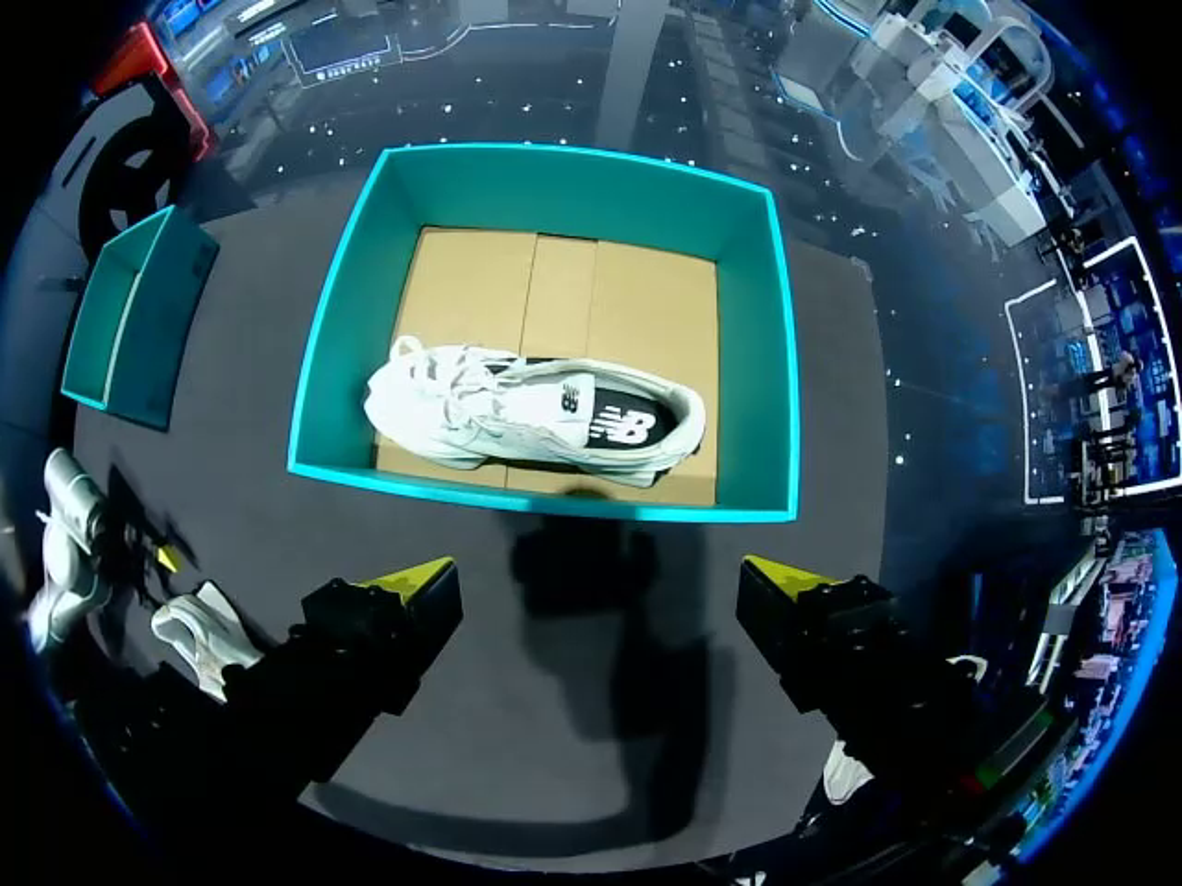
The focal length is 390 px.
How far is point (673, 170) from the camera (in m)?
0.290
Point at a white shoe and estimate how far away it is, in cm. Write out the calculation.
Position in the image: (527, 416)
Edges: (528, 464), (540, 362)
Apparent size = sqrt((540 - 528)**2 + (464 - 362)**2) = 103 px
Physical size ~ 7.6 cm
Distance from the camera = focal length * physical size / apparent size = 390 * 7.6 / 103 = 28.8 cm
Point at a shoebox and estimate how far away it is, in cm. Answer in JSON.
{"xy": [554, 159], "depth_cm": 28.8}
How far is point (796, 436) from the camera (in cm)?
26.5
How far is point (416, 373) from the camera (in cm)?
29.7
